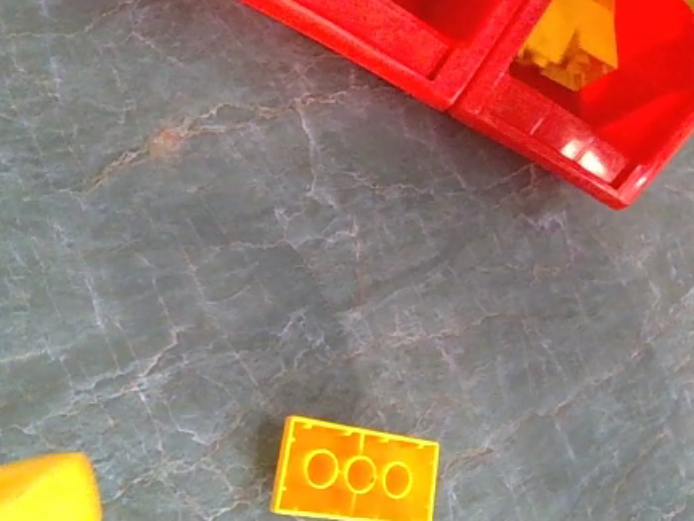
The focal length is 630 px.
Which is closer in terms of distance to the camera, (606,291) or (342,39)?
(342,39)

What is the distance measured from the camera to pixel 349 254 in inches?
10.76

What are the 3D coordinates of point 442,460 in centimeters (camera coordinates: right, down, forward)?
(4.2, 8.7, 27.2)

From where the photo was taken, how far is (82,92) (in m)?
0.234

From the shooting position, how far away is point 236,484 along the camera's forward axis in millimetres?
229

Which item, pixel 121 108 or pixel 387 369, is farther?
pixel 387 369

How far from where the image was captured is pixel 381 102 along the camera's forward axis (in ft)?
0.988

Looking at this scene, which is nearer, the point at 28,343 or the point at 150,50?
the point at 28,343

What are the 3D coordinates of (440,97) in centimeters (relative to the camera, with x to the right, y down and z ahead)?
(4.2, -7.2, 27.6)

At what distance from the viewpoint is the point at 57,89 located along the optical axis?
9.05 inches

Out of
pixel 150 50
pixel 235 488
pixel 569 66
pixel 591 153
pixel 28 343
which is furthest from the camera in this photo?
pixel 569 66

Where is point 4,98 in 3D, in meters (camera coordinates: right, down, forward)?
(-0.116, -0.055, 0.221)

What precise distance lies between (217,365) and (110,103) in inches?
4.11

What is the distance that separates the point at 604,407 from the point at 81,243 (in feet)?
0.872

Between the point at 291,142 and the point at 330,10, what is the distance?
0.184 feet

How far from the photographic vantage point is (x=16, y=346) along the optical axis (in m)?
0.206

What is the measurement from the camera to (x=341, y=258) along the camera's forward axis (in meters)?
0.271

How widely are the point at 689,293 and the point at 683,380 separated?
0.059m

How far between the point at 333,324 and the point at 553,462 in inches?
5.32

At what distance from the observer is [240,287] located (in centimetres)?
24.6

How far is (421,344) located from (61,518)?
20.3cm

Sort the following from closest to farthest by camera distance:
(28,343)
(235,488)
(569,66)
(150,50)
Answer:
(28,343) → (235,488) → (150,50) → (569,66)

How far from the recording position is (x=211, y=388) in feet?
0.763
